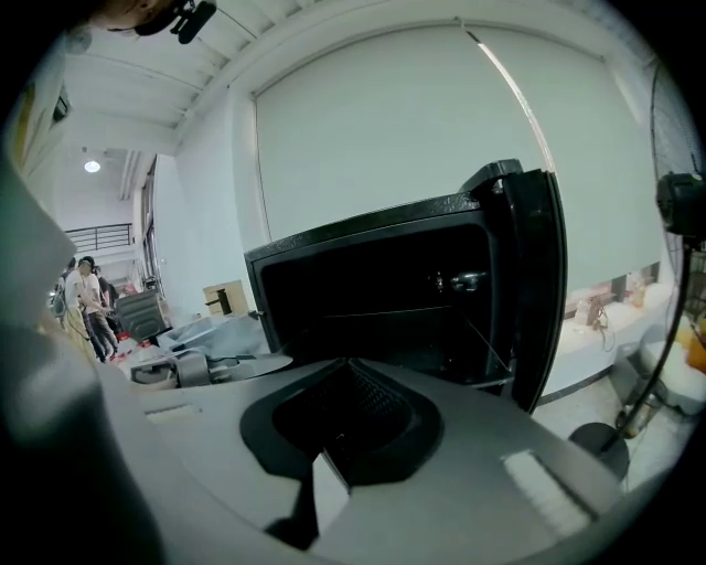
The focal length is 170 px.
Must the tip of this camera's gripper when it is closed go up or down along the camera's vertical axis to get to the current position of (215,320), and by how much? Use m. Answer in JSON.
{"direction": "down", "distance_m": 0.217}

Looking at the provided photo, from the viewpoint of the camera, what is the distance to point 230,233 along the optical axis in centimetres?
87.7

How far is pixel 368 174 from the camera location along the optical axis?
2.459ft

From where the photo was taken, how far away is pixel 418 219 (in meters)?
0.158

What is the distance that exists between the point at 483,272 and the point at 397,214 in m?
0.119

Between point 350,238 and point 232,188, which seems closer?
point 350,238

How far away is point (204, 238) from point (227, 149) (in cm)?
65.6

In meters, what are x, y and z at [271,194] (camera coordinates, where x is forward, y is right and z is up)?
(0.964, -0.526, 0.557)

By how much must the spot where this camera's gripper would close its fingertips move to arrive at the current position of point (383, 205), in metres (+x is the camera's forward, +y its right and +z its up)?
(0.659, 0.160, 0.413)

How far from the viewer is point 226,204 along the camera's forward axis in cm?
84.6

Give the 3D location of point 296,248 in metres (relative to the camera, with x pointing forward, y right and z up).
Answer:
(0.215, -0.075, 0.041)

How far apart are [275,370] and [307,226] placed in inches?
34.53

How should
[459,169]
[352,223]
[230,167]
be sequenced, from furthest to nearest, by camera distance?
[230,167] → [459,169] → [352,223]

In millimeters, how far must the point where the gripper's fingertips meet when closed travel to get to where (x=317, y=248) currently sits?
139

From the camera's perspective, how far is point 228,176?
2.627 ft

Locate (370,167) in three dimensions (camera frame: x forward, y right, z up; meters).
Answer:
(0.738, 0.091, 0.562)

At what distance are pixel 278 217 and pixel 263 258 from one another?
2.916 feet

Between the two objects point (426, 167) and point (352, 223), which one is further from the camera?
point (426, 167)

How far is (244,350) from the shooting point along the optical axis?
0.757 m

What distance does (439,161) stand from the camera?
0.626 meters

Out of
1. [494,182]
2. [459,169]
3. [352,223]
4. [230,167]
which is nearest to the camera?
[494,182]

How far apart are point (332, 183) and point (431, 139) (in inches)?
21.61

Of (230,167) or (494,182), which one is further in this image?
(230,167)

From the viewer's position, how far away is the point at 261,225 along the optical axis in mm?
1014

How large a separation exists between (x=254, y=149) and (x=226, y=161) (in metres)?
0.242

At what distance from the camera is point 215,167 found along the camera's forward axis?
0.829 meters

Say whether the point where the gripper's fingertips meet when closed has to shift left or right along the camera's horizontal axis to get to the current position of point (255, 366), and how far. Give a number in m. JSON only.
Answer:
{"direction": "left", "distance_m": 0.100}
